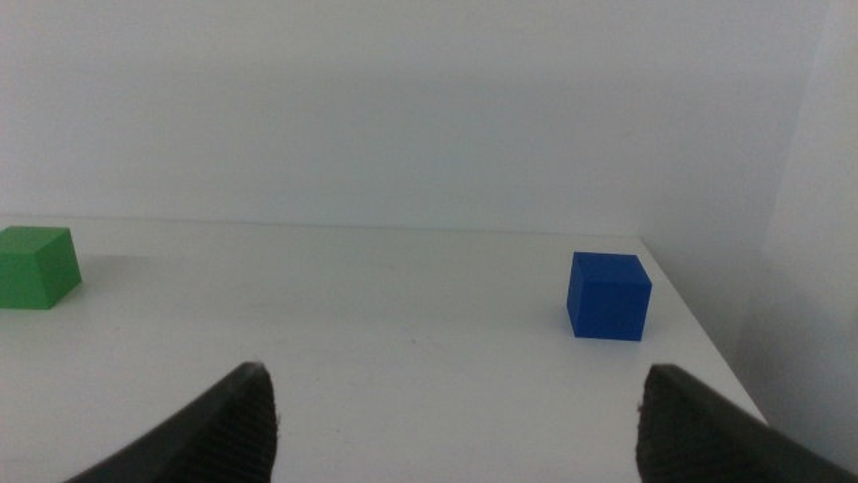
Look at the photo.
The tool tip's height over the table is 18.2 centimeters.
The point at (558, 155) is 8.6 centimeters above the table.
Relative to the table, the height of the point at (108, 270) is 0.0 centimeters.
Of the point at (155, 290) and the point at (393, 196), the point at (155, 290) is lower.
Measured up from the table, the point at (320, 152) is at 8.0 centimeters.
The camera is 25.9 centimeters above the table.
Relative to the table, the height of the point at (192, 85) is 14.6 centimeters.
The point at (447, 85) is 15.7 centimeters above the table.
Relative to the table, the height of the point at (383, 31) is 20.7 centimeters.
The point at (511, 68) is 17.6 centimeters above the table.
